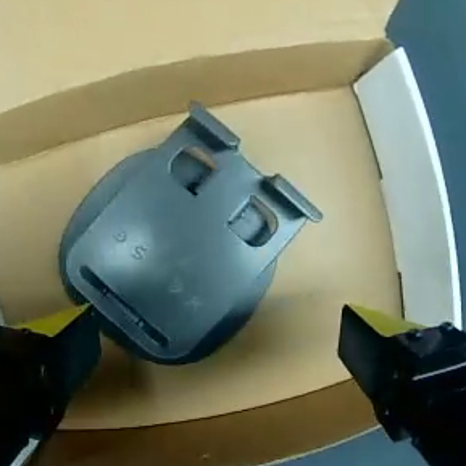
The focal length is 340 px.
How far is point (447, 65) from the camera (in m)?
0.154
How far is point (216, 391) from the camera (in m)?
0.136
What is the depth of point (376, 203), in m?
0.145
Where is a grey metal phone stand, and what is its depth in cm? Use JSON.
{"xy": [173, 245], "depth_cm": 12.4}
